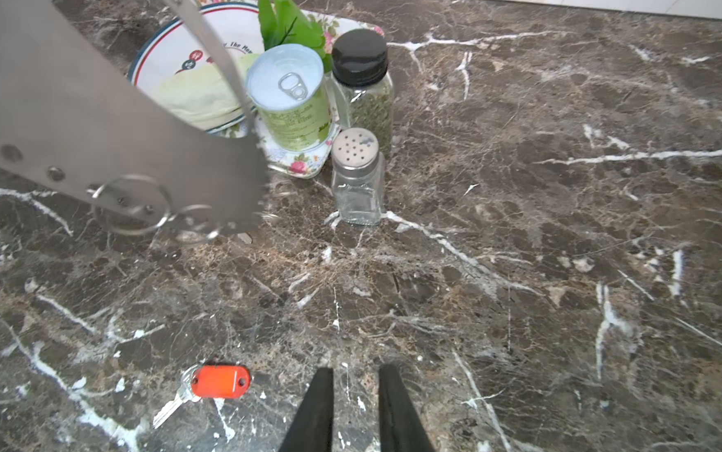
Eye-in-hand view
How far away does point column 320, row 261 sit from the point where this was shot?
It's roughly 259mm from the lens.

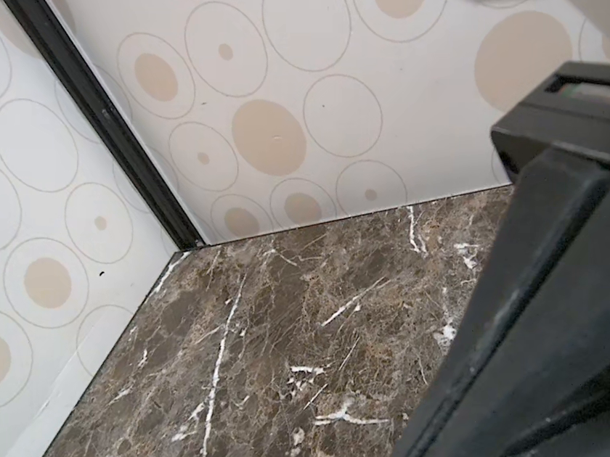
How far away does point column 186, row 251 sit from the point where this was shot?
It's roughly 773mm from the lens.

